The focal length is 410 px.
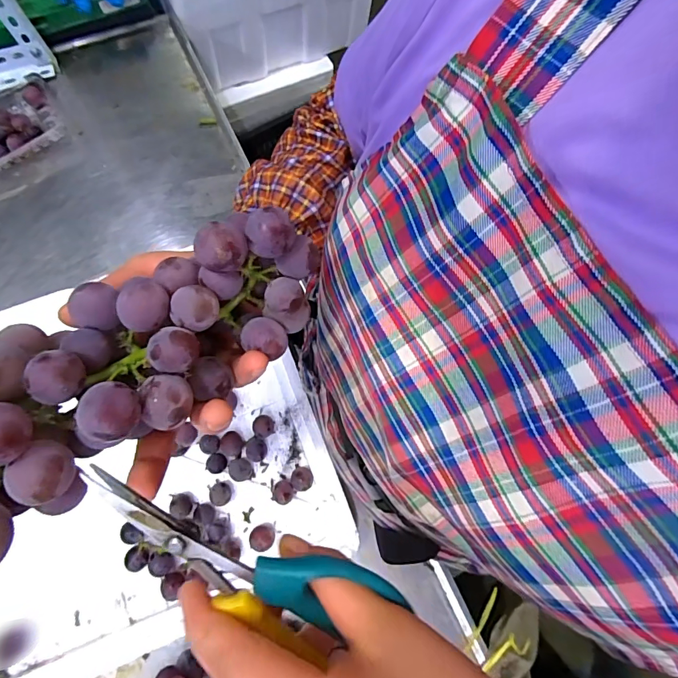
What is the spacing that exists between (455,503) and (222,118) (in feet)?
1.90

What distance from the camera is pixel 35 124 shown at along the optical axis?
540 mm

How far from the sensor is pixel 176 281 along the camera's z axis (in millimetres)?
195

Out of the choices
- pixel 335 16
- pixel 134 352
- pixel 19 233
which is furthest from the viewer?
pixel 335 16

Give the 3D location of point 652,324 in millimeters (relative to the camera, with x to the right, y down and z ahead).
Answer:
(109, -6, 149)

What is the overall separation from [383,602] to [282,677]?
0.159 feet

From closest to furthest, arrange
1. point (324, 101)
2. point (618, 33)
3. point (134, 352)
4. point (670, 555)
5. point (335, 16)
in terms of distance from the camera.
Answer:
1. point (618, 33)
2. point (670, 555)
3. point (134, 352)
4. point (324, 101)
5. point (335, 16)

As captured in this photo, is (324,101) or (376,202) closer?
(376,202)

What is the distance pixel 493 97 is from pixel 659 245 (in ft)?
0.27

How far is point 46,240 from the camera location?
508mm

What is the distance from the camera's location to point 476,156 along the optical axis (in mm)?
170

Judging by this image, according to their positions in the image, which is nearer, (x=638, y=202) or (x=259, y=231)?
(x=638, y=202)

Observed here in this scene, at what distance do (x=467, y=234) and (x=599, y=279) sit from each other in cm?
5.4

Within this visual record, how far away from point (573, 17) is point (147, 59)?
65.5 cm

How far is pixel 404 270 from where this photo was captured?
0.21 m

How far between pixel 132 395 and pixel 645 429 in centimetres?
19.7

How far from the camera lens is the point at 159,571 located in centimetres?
41.2

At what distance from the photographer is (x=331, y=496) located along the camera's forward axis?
1.423ft

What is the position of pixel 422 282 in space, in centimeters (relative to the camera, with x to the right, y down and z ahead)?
(4.1, -2.9, 20.5)

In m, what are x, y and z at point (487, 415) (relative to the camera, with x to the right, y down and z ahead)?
(0.071, 0.035, 0.205)

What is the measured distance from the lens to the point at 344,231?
0.781 feet

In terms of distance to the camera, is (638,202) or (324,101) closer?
(638,202)

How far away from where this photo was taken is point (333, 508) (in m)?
0.43
